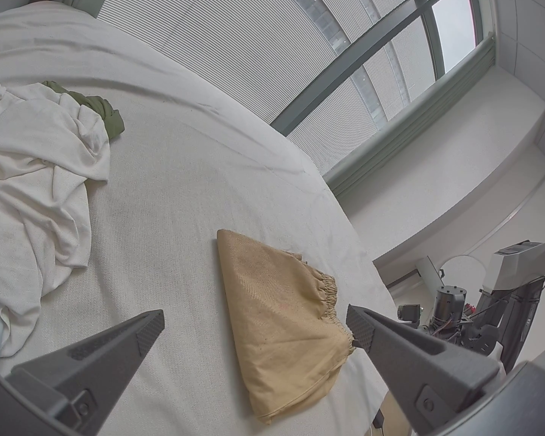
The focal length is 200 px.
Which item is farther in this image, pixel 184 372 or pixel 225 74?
pixel 225 74

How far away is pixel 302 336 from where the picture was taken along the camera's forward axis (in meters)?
0.240

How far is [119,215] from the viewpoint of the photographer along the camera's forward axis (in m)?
0.194

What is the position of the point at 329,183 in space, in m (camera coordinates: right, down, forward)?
(0.556, -0.332, 1.867)

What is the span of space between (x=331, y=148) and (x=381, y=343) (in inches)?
69.90

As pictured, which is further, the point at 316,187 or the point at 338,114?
the point at 338,114

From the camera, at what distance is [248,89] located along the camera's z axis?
1110 mm

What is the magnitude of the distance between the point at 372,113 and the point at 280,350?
1.822 m

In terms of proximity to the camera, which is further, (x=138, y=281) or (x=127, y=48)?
(x=127, y=48)

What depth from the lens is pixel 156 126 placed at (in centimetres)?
33.3

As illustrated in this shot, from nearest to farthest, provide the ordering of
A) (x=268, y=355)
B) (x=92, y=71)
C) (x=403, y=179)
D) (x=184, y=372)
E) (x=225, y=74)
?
(x=184, y=372), (x=268, y=355), (x=92, y=71), (x=225, y=74), (x=403, y=179)

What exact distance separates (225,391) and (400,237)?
6.615ft

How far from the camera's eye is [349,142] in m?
1.645

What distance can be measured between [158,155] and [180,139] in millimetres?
92

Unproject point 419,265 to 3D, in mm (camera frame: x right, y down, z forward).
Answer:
(1696, 547, 1949)

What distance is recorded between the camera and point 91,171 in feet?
0.536

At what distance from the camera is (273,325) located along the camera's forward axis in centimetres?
22.4

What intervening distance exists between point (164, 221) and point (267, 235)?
0.218 m

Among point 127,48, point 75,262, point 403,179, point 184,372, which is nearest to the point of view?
point 75,262

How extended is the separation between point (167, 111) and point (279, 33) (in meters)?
1.002

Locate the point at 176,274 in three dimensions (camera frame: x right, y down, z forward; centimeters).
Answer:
(-11.6, 7.0, 21.7)

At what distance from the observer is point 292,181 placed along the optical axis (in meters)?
0.775

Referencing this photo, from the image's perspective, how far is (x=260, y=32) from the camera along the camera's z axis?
2.766 feet
